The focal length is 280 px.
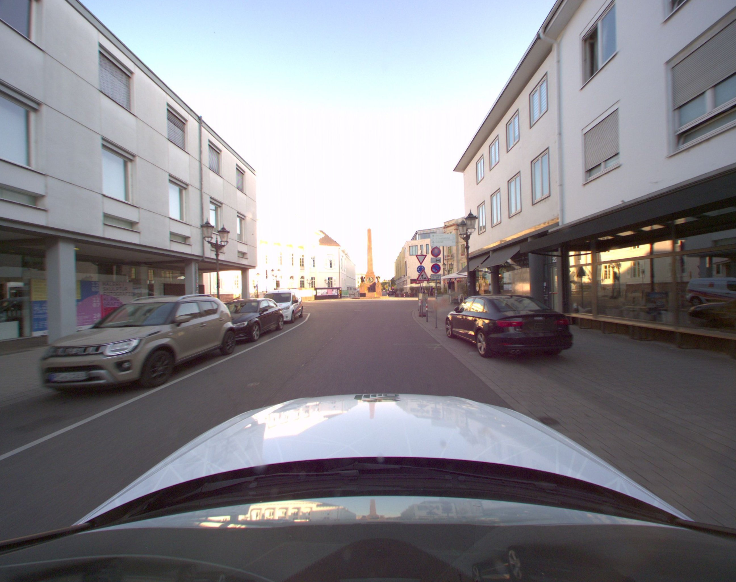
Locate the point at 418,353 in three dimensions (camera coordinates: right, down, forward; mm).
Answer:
(1113, 1555, 6777)

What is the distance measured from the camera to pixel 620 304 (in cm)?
959

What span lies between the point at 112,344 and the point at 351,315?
12791 millimetres

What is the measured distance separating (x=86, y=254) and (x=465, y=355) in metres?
16.0

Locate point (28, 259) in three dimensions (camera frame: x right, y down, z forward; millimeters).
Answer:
(-14871, -1287, 11879)

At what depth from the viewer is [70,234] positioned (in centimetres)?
919

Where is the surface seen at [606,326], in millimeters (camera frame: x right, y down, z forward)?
(7562, 1179, 8935)

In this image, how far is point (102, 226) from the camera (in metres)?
10.1

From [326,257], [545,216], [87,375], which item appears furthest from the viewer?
[326,257]

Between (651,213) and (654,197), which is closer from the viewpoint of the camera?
(651,213)

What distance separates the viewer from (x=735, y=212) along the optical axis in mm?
6744

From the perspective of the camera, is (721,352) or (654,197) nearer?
(721,352)

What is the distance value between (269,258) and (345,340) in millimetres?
50577

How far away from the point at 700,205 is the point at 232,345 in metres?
10.3

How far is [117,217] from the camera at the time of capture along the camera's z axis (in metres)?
10.8

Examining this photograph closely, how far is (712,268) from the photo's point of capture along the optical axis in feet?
34.4

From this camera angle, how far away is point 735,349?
569cm

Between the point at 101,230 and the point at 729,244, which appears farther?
the point at 101,230

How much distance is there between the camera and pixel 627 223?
6121 millimetres

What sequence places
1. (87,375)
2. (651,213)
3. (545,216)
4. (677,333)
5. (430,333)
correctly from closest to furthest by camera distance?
(87,375)
(651,213)
(677,333)
(430,333)
(545,216)

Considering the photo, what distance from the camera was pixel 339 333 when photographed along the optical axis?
33.1 ft

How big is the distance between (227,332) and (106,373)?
3033mm

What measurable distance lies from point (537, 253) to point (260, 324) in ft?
34.6
